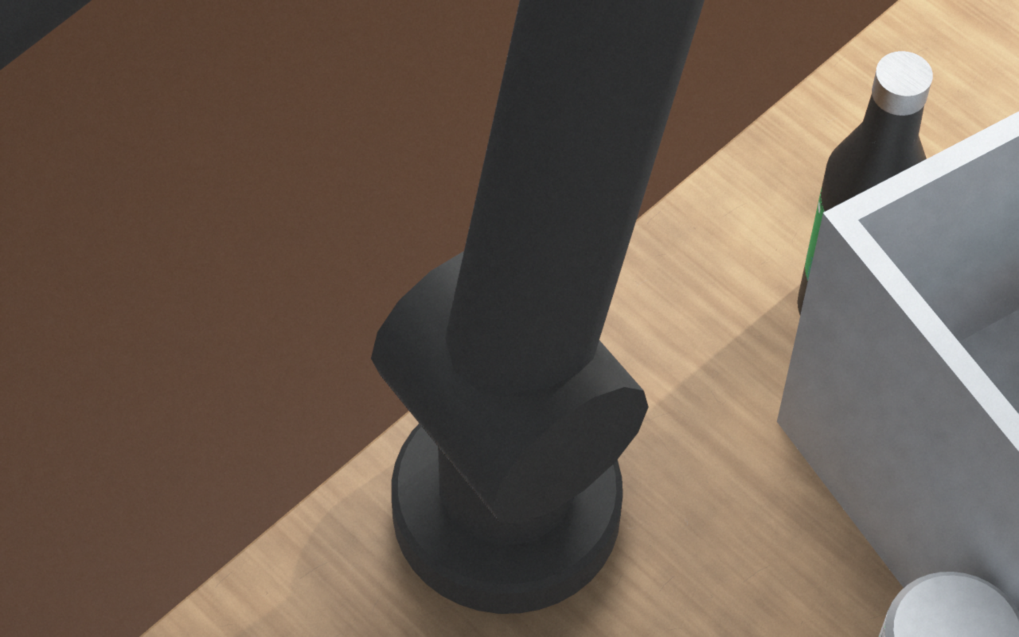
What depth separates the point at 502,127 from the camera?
1.027m

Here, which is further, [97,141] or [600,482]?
[97,141]

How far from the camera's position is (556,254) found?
1.058m

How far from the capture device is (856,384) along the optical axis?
1237mm

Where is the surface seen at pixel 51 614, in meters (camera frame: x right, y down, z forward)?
(-0.444, 0.286, 2.205)

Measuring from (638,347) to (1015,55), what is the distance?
0.344m

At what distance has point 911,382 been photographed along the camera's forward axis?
3.852ft

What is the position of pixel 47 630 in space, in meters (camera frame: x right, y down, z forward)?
(-0.446, 0.301, 2.196)

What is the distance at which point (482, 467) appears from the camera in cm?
115.5

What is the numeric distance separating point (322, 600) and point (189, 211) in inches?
47.80

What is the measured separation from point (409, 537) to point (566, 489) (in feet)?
0.393

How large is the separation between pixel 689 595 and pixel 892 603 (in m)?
0.153

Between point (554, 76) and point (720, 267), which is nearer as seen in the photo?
point (554, 76)

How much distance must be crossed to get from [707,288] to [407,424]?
208mm

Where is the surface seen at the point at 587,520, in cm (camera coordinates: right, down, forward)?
(4.4, 11.4, 128.8)

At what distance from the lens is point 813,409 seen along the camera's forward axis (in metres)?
1.305

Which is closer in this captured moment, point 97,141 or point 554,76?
point 554,76

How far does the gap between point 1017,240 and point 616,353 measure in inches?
9.76

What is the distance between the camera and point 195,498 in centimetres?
227.3

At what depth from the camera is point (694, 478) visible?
1.342 m

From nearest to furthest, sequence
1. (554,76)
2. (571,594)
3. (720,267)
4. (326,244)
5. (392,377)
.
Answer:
(554,76) < (392,377) < (571,594) < (720,267) < (326,244)

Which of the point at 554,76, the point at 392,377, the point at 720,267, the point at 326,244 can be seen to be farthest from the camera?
the point at 326,244

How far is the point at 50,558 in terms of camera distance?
2.236 meters
